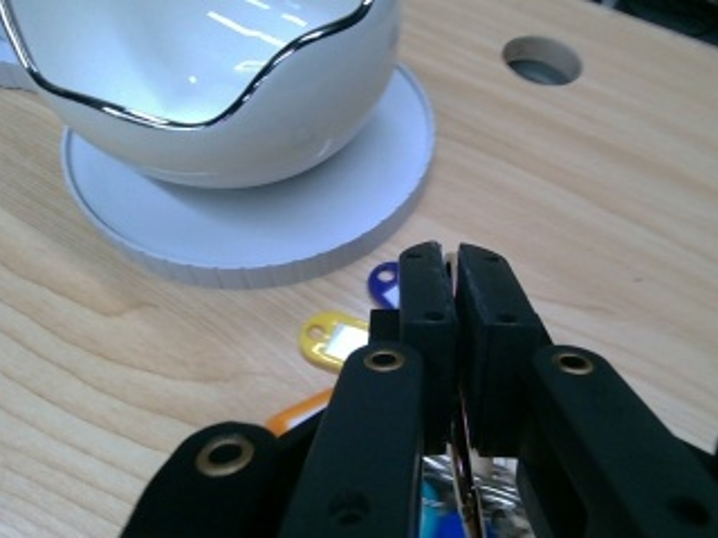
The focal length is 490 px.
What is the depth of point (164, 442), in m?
0.16
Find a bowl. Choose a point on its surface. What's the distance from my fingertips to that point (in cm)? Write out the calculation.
Where the fingertips would meet: pixel (445, 306), depth ≈ 11.2 cm
Bowl: pixel (221, 90), depth ≈ 22.2 cm
Forward = object depth − fingertip depth = 22.2 − 11.2 = 11.0 cm
Right of the fingertips ≈ -9.4 cm
Down from the fingertips ≈ -9.1 cm
Straight-line distance = √(forward² + right² + down²) = √(11.0² + (-9.4)² + (-9.1)²) = 17.1 cm
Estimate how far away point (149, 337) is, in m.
0.18
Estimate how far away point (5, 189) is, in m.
0.21
